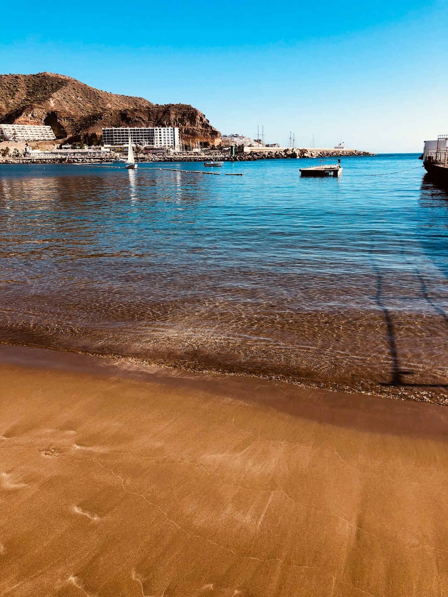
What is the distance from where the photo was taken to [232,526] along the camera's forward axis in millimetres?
2967

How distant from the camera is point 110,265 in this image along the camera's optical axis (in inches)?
475

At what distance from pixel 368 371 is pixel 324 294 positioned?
3.73m

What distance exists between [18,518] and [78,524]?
1.67 ft

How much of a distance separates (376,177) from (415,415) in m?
70.0

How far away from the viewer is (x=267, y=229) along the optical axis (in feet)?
62.2

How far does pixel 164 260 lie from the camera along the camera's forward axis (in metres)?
12.7

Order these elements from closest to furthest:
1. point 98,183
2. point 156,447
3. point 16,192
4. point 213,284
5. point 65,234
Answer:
point 156,447, point 213,284, point 65,234, point 16,192, point 98,183

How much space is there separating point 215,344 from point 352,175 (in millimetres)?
73128

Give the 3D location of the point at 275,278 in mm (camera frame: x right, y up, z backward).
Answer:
(1437, 553, -10453)

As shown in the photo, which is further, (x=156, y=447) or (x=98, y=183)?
(x=98, y=183)

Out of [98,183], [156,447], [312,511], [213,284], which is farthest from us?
[98,183]

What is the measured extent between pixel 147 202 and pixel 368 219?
60.8 ft

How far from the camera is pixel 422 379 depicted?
5.32 meters

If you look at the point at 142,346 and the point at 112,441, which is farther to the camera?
the point at 142,346

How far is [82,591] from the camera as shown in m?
2.54

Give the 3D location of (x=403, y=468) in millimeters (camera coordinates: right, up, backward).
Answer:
(1741, -1648, -3617)

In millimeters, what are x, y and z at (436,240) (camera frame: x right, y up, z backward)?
(9134, 2491, -16047)

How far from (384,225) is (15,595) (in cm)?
2095

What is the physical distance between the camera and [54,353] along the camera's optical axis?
20.0ft

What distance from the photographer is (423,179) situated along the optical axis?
5281 cm

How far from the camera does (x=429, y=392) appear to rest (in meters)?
4.99

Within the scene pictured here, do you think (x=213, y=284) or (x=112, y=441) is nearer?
(x=112, y=441)
